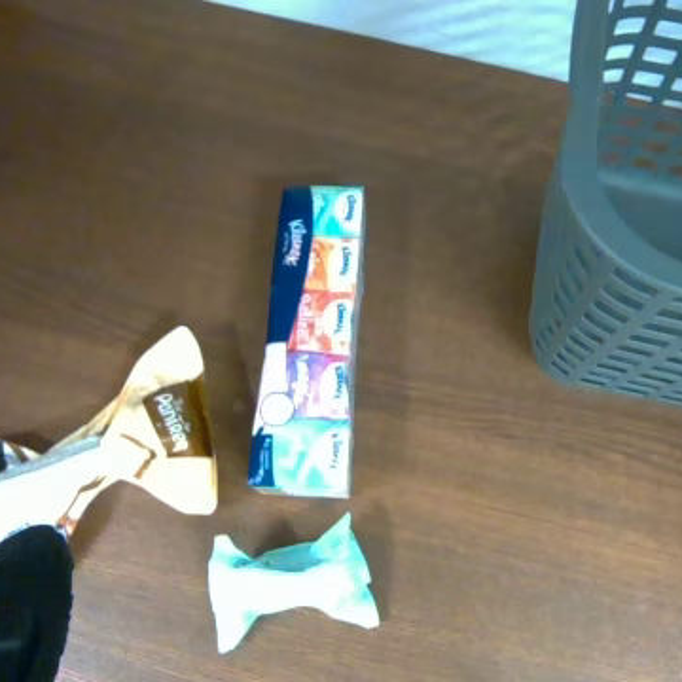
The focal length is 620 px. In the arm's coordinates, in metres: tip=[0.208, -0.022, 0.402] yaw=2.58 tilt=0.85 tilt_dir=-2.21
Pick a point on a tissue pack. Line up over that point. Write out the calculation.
Tissue pack: pixel (304, 408)
Where the gripper would land: (370, 588)
Error right in the image ≈ -0.055 m
Error up in the image ≈ 0.129 m
Image right, in the arm's axes = (cos(yaw), sin(yaw)) = (cos(2.58), sin(2.58)) = (-0.846, 0.533)
Image up, in the arm's axes = (-sin(yaw), cos(yaw)) = (-0.533, -0.846)
Move = error right × image right + error up × image up = -0.055 × (-0.846, 0.533) + 0.129 × (-0.533, -0.846) = (-0.022, -0.138) m
Goal = tip + move = (0.208, -0.022) + (-0.022, -0.138) = (0.186, -0.160) m
Distance to move = √((-0.022)² + (-0.138)²) = 0.140 m
Lined up already (within 0.02 m)? 0.140 ≥ 0.02, so no
